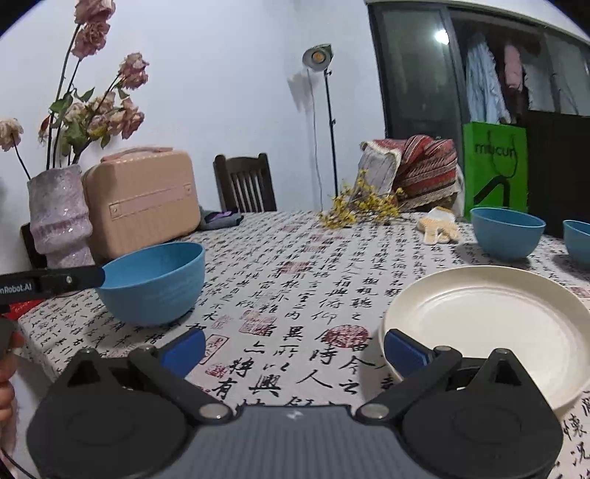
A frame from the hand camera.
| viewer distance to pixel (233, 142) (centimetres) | 119.1 |
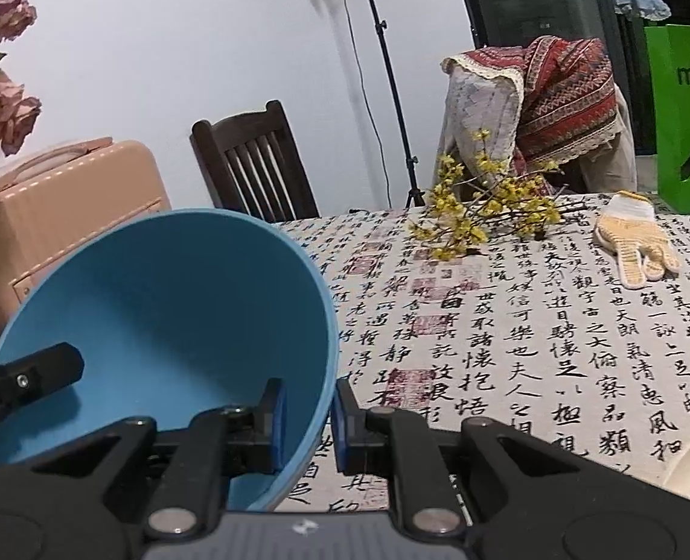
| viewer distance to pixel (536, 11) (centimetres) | 168.8 |
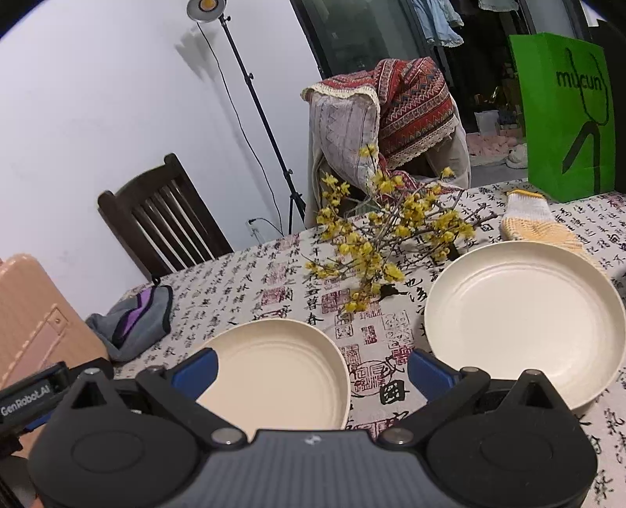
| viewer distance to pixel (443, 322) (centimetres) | 24.4 |
